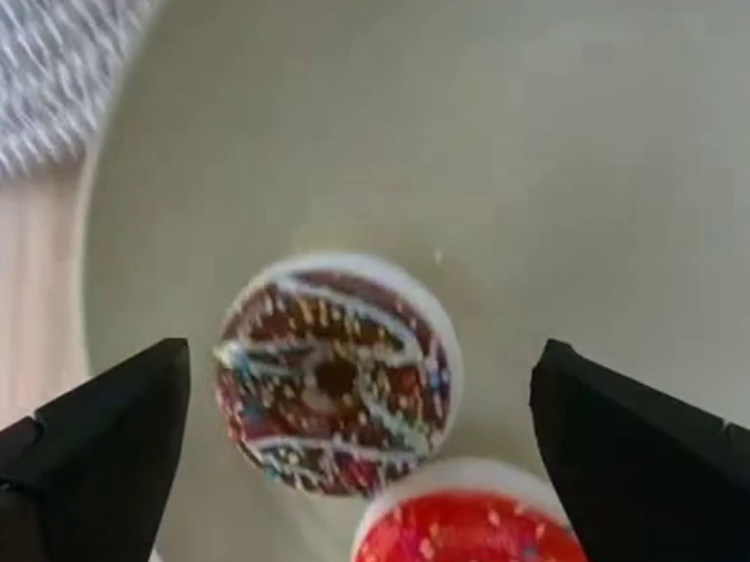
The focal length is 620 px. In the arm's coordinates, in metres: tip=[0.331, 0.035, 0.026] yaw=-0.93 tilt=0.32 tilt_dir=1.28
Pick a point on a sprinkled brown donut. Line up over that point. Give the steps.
Sprinkled brown donut: at (333, 376)
Going straight down, the gripper lands at: (375, 366)
Gap right in the image ≈ -0.008 m
Gap up in the image ≈ -0.003 m
Image right, in the arm's axes = (cos(yaw), sin(yaw)) = (cos(-0.93), sin(-0.93)) = (0.598, -0.802)
Image up, in the arm's axes = (-sin(yaw), cos(yaw)) = (0.802, 0.598)
Move = gap right × image right + gap up × image up = -0.008 × (0.598, -0.802) + (-0.003) × (0.802, 0.598) = (-0.007, 0.005) m
Goal = tip + move = (0.331, 0.035) + (-0.007, 0.005) = (0.324, 0.040) m
Distance to move = √((-0.007)² + 0.005²) = 0.009 m
Already lined up (within 0.02 m)? 0.009 < 0.02, so yes
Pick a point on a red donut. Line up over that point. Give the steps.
Red donut: at (473, 557)
Going straight down, the gripper lands at: (375, 366)
Gap right in the image ≈ 0.019 m
Gap up in the image ≈ -0.039 m
Image right, in the arm's axes = (cos(yaw), sin(yaw)) = (cos(-0.93), sin(-0.93)) = (0.598, -0.802)
Image up, in the arm's axes = (-sin(yaw), cos(yaw)) = (0.802, 0.598)
Move = gap right × image right + gap up × image up = 0.019 × (0.598, -0.802) + (-0.039) × (0.802, 0.598) = (-0.020, -0.039) m
Goal = tip + move = (0.331, 0.035) + (-0.020, -0.039) = (0.311, -0.004) m
Distance to move = √((-0.020)² + (-0.039)²) = 0.044 m
Already lined up (within 0.02 m)? 0.044 ≥ 0.02, so no
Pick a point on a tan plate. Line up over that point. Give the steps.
Tan plate: at (652, 147)
Going straight down, the gripper lands at: (375, 366)
Gap right in the image ≈ 0.051 m
Gap up in the image ≈ 0.042 m
Image right, in the arm's axes = (cos(yaw), sin(yaw)) = (cos(-0.93), sin(-0.93)) = (0.598, -0.802)
Image up, in the arm's axes = (-sin(yaw), cos(yaw)) = (0.802, 0.598)
Move = gap right × image right + gap up × image up = 0.051 × (0.598, -0.802) + 0.042 × (0.802, 0.598) = (0.064, -0.016) m
Goal = tip + move = (0.331, 0.035) + (0.064, -0.016) = (0.395, 0.019) m
Distance to move = √(0.064² + (-0.016)²) = 0.066 m
Already lined up (within 0.02 m)? 0.066 ≥ 0.02, so no
